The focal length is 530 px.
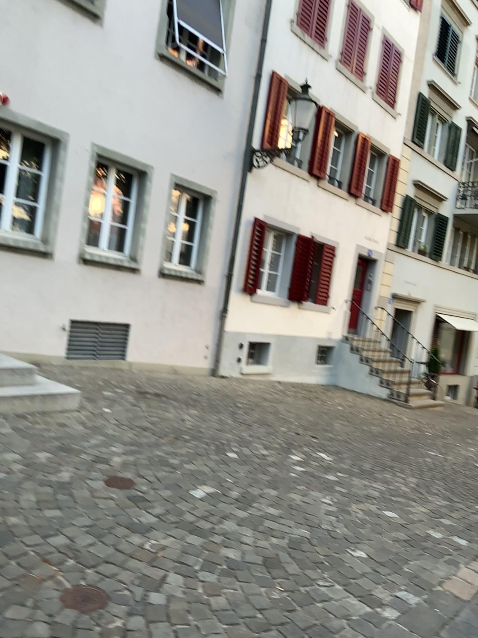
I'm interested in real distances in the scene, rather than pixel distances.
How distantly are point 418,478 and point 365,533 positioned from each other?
70.2 inches

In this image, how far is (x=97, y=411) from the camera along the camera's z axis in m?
4.83

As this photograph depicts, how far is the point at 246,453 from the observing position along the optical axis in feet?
14.9

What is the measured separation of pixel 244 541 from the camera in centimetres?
284

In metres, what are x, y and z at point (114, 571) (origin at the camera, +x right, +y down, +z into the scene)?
(-0.53, 1.12, 2.30)

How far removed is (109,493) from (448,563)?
202 cm

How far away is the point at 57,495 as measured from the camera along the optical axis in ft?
9.52

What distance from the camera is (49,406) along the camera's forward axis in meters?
4.56

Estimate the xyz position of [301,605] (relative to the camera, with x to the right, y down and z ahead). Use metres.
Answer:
(0.28, 1.29, 2.34)

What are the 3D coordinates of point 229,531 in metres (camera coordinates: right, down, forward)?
(-0.05, 1.20, 2.93)

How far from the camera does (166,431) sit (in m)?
4.73

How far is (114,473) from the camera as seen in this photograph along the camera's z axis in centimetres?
342

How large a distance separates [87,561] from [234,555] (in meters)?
0.73

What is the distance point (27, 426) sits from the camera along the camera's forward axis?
393cm

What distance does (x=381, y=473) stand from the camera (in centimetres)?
478
